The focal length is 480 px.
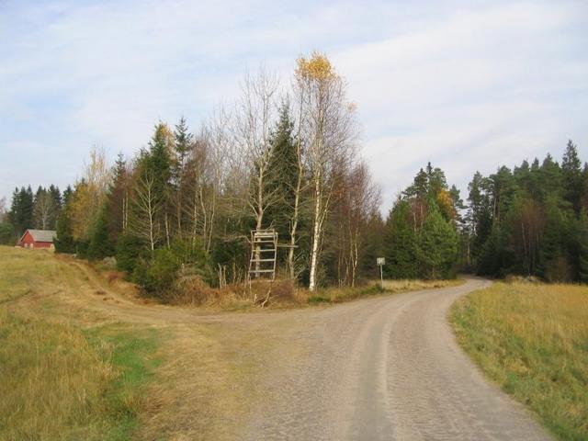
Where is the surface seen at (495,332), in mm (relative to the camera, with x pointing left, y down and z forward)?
(-6185, 3423, 14719)

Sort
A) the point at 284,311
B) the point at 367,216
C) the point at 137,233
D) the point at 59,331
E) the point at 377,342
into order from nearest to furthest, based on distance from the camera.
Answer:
the point at 377,342 < the point at 59,331 < the point at 284,311 < the point at 137,233 < the point at 367,216

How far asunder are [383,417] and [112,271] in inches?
1409

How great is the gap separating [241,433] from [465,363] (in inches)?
232

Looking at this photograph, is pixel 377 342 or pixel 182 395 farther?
pixel 377 342

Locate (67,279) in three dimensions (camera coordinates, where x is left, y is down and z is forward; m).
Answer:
(16.19, 4.24, 34.31)

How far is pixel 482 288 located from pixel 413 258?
710 inches

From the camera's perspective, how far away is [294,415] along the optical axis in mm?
6488

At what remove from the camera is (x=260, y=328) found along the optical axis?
14.4 meters

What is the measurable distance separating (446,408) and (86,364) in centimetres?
720

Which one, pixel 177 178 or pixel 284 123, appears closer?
pixel 284 123

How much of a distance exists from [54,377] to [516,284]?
1593 inches

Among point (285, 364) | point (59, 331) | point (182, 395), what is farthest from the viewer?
point (59, 331)

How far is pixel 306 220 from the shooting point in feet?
94.5

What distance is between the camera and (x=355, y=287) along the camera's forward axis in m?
33.7

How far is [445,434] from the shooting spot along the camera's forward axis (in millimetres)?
5777

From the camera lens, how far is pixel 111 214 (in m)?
48.6

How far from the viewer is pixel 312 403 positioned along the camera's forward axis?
701 cm

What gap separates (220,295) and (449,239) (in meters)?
40.5

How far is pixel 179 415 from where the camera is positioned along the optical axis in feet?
21.5

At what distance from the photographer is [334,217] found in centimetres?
3584

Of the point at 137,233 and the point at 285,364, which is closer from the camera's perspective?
the point at 285,364

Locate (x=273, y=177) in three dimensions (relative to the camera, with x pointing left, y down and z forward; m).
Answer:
(1.16, -2.39, 26.89)
